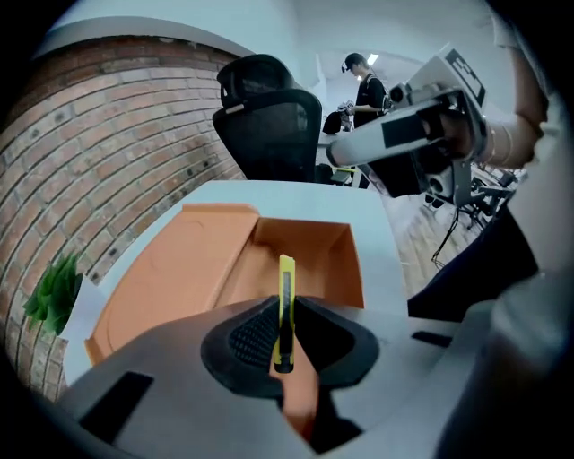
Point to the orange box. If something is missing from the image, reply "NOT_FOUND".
column 308, row 247
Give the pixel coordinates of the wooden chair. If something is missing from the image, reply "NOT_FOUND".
NOT_FOUND
